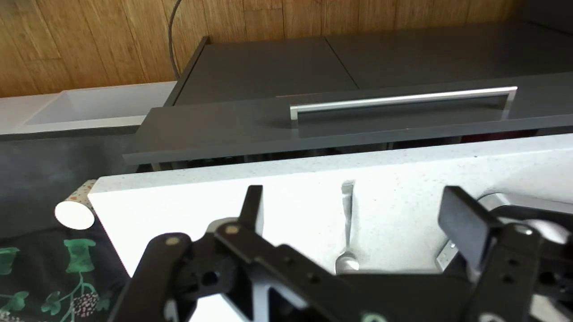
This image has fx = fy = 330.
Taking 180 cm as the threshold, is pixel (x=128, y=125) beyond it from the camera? No.
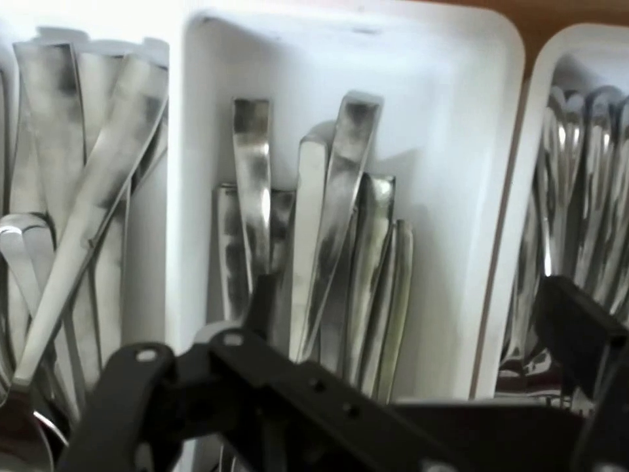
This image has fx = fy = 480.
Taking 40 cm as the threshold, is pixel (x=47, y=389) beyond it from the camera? No.
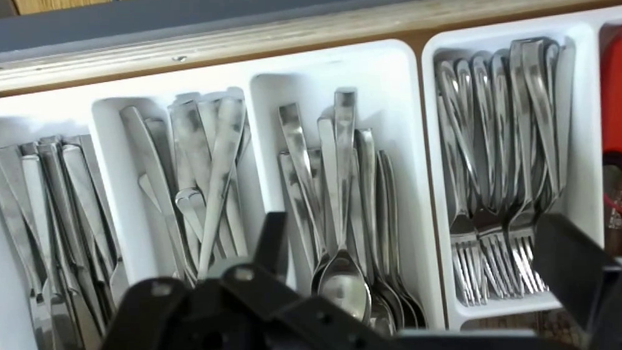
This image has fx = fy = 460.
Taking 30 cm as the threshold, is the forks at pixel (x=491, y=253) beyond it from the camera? Yes.
